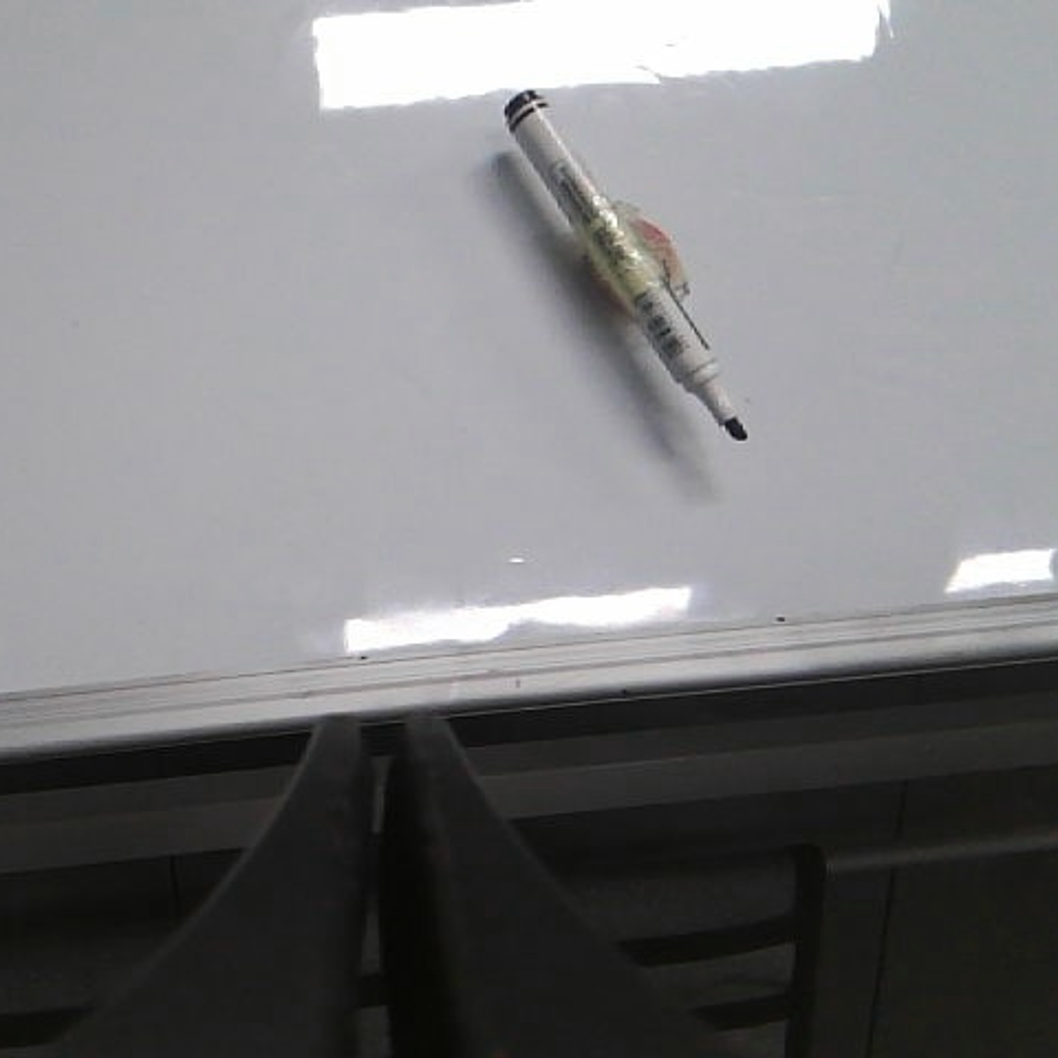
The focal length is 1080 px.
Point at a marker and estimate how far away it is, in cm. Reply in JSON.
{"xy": [631, 254], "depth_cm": 35.2}
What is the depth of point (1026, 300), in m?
0.384
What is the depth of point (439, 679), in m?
0.338
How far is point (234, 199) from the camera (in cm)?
37.0
